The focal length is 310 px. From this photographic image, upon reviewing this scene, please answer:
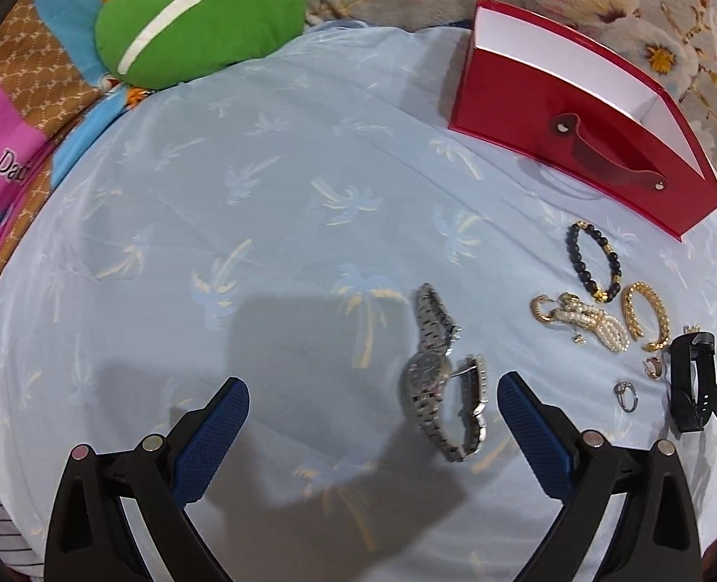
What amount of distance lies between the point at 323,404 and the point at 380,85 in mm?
323

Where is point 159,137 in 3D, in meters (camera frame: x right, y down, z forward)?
(-0.217, -0.164, 0.246)

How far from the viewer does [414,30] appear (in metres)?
0.378

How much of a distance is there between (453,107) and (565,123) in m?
0.117

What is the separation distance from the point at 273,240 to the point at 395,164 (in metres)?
0.110

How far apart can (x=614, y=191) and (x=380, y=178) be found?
0.823 ft

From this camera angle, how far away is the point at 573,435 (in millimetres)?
63

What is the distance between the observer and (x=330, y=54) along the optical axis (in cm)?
32.1

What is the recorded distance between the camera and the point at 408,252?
180 millimetres

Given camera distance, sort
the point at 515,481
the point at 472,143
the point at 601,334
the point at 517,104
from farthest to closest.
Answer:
the point at 472,143, the point at 517,104, the point at 601,334, the point at 515,481

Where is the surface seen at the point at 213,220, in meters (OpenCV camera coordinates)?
(-0.101, -0.048, 0.190)

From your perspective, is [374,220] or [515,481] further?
[374,220]

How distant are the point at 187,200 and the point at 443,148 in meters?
0.211

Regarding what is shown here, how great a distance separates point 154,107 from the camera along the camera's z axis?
28.5 centimetres

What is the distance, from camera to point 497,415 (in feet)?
0.444

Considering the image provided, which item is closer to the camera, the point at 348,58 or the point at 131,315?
the point at 131,315

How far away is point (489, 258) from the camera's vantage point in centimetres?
18.0

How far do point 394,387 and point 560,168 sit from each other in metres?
0.261

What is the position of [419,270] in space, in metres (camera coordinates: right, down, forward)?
(0.035, -0.012, 0.174)

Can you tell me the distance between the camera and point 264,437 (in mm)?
130

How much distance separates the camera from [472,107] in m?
0.223

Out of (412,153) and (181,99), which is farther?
(181,99)

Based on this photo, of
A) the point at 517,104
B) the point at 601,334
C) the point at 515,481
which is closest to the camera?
the point at 515,481
